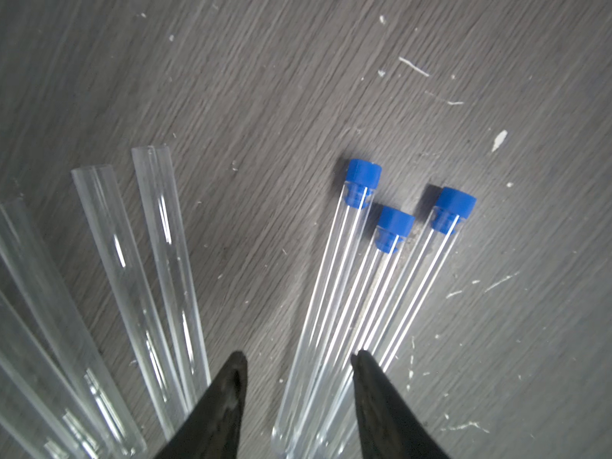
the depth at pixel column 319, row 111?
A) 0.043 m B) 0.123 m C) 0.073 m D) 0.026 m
B) 0.123 m

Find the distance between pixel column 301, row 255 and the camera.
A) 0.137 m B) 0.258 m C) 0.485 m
A) 0.137 m

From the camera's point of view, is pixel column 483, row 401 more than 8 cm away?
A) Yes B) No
A) Yes

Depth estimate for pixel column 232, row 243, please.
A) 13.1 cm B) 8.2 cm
A) 13.1 cm

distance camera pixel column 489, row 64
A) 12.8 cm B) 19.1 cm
A) 12.8 cm

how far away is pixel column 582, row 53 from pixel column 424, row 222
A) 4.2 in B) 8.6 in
A) 4.2 in

